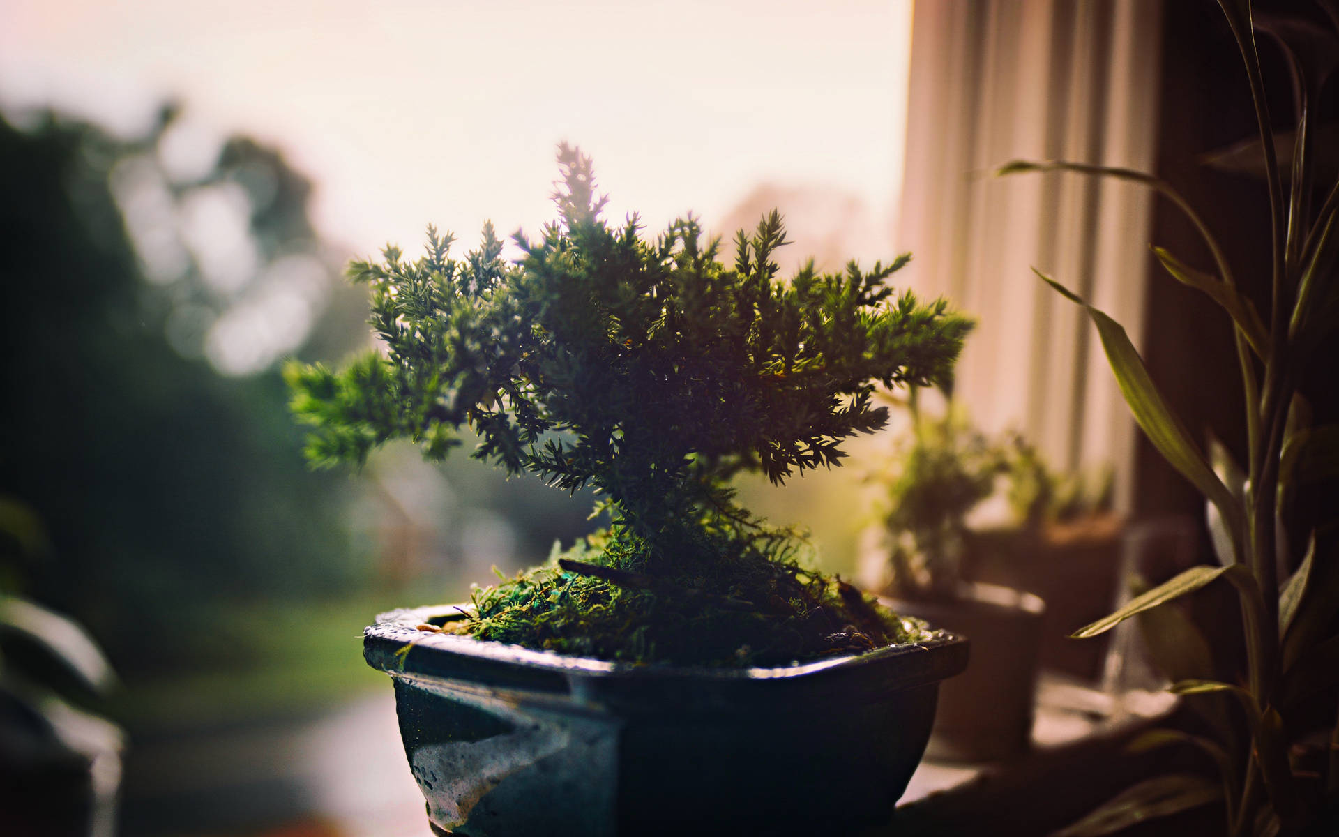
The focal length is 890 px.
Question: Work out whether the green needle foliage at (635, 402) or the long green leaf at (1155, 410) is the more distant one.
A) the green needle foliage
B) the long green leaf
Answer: B

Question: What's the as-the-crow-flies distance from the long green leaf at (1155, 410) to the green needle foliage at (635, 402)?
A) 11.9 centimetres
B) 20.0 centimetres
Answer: B

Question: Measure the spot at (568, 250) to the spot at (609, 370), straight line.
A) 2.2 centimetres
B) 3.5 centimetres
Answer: B

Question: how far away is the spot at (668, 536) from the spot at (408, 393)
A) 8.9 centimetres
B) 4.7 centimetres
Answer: A

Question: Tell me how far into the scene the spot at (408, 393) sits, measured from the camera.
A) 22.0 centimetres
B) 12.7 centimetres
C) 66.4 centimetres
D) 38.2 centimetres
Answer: A

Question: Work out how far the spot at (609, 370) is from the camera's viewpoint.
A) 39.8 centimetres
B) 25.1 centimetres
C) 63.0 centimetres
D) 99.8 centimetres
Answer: B

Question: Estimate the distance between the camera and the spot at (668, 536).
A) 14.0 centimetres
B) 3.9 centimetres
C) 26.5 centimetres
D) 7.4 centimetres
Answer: C

